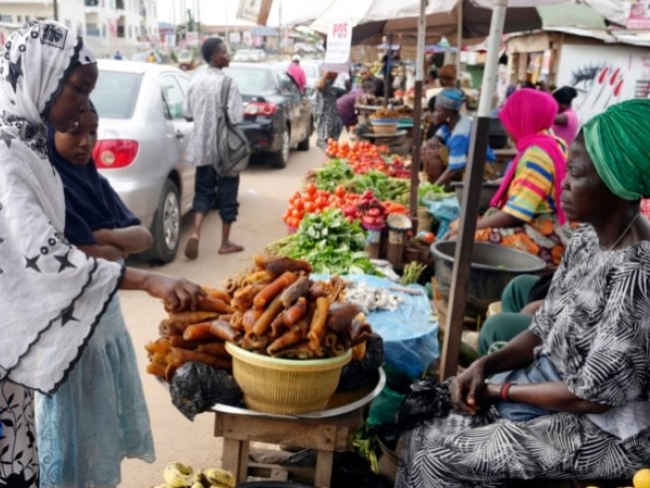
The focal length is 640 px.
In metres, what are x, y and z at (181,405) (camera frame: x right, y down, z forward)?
(-0.52, 0.59, 2.30)

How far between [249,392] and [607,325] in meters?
1.21

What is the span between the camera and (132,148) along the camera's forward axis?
5448 millimetres

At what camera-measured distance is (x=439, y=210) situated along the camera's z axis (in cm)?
574

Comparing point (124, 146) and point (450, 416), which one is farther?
point (124, 146)

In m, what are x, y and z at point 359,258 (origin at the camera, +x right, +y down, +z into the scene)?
(0.24, 0.10, 4.42)

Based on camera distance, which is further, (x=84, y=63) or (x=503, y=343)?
(x=503, y=343)

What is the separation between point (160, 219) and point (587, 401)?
187 inches

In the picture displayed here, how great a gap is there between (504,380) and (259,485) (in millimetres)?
1102

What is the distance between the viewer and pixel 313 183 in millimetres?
6801

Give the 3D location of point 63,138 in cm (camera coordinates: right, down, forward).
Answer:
(-86, -35, 205)

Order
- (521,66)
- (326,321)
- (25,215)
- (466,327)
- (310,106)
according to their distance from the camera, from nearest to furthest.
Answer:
(25,215)
(326,321)
(466,327)
(310,106)
(521,66)

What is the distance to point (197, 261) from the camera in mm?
6564

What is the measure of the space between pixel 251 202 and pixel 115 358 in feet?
22.9

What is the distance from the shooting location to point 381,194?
22.6 ft

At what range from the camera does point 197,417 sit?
3.82m

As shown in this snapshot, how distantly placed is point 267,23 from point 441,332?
424 centimetres

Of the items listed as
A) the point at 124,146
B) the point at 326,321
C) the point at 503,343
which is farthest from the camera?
the point at 124,146

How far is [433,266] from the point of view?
534 centimetres

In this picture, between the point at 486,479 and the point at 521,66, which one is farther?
the point at 521,66

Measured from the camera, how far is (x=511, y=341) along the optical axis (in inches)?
105

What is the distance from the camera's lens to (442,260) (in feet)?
12.1

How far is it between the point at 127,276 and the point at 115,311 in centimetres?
57
